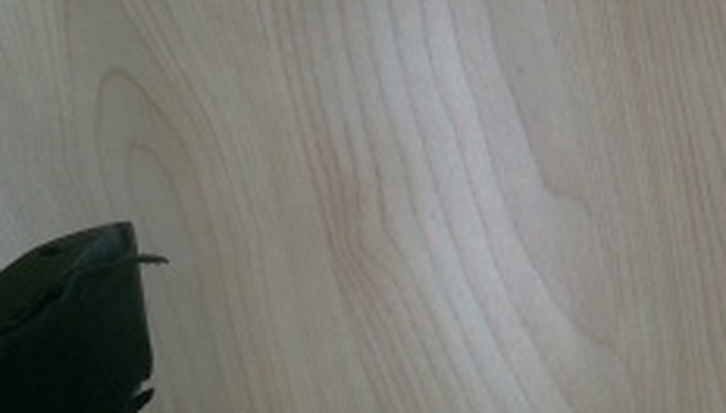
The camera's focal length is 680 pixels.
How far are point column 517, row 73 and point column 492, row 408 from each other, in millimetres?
~109 millimetres
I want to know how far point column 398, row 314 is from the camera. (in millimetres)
Close to 215 millimetres.
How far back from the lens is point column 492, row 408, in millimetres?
It's about 222 millimetres away.
